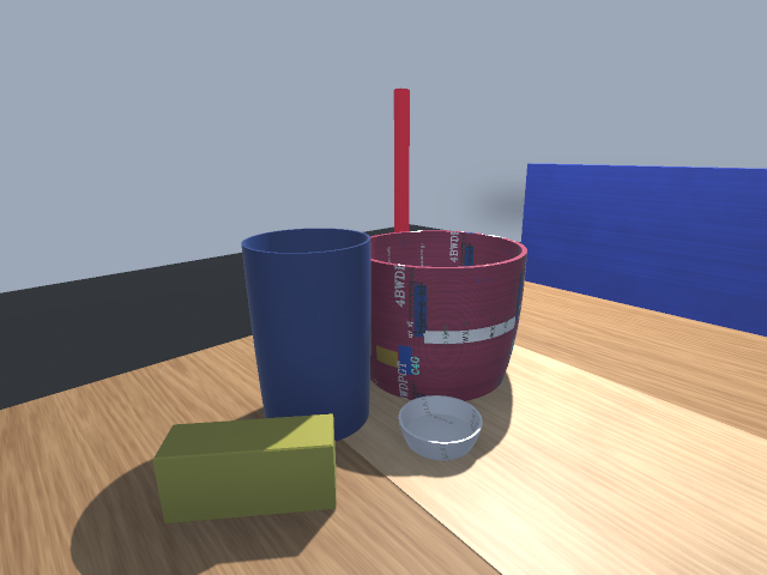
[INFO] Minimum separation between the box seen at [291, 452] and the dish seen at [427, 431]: 4.5 centimetres
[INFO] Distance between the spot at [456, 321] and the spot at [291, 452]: 13.9 centimetres
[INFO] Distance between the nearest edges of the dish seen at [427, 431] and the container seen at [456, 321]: 1.2 centimetres
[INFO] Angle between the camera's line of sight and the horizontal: 17 deg
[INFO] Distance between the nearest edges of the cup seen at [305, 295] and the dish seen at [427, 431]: 2.5 centimetres
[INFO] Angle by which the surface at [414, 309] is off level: 89 deg
